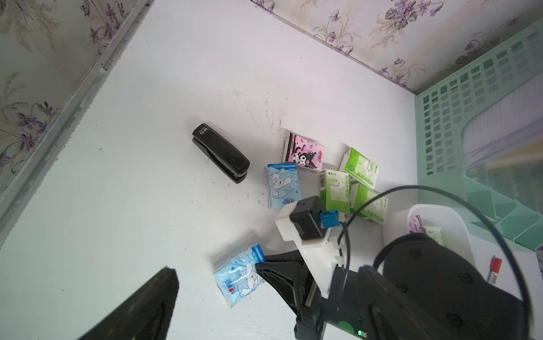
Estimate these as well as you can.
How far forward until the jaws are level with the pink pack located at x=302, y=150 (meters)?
0.266m
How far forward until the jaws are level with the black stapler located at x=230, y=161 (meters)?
0.203m
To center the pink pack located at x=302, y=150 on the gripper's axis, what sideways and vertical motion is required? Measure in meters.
0.064m to the right, 0.046m down
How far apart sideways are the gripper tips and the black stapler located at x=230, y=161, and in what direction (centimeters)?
5.7cm to the left
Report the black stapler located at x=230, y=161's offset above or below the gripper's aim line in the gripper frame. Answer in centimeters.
3.6cm down
